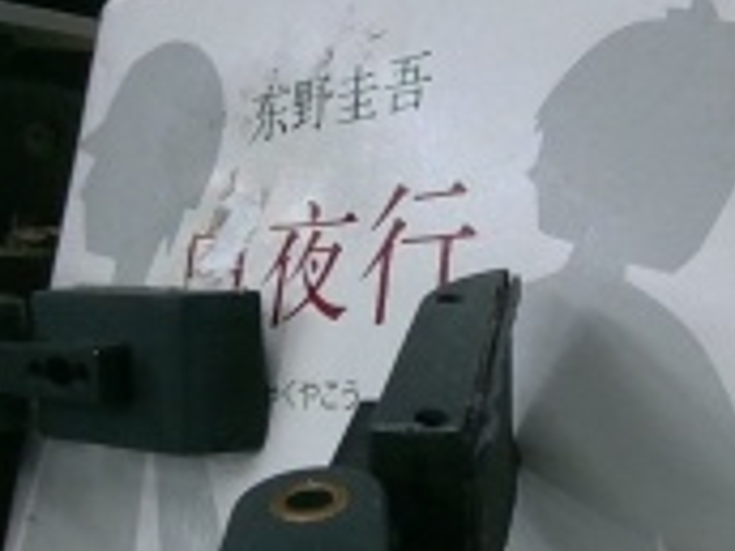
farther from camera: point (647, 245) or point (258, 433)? point (258, 433)
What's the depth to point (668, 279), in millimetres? approx. 93 mm
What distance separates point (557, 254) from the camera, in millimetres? approx. 107 mm
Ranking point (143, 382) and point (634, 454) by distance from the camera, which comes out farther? point (143, 382)
